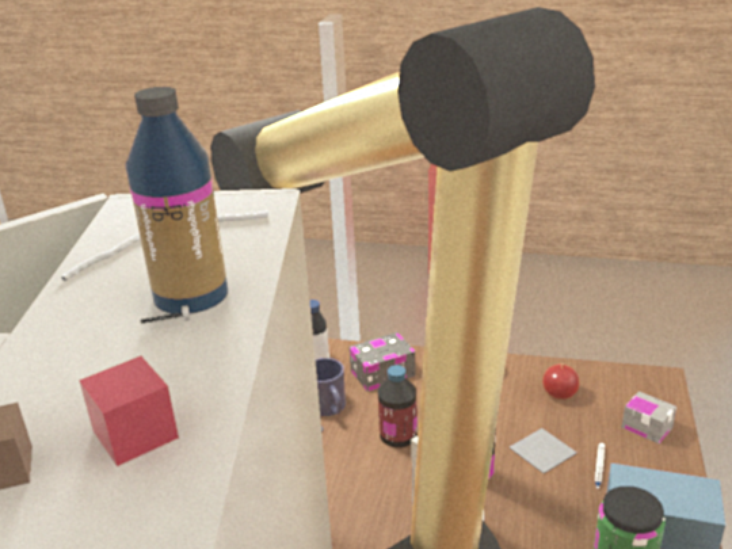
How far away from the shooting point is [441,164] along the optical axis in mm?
667

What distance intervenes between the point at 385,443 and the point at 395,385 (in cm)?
12.4

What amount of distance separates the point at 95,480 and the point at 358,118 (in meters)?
0.441

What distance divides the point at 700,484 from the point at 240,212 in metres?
0.846

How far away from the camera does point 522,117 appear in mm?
626

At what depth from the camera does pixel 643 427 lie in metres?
1.418

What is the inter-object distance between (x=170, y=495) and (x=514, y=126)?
371 millimetres

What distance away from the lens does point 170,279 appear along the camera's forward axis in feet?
2.046

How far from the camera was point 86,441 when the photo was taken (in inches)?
20.06

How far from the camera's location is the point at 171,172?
1.907 ft

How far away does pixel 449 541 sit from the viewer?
3.066 ft

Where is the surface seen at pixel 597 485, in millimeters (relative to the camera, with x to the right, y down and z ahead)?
(376, 345, 1319)

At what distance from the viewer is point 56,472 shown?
485 mm

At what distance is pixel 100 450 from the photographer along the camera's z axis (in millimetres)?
501

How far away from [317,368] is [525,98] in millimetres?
993

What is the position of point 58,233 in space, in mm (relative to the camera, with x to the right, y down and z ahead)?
(-321, -43, 832)

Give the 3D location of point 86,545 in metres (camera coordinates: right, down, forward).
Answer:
(-0.154, 0.149, 0.434)
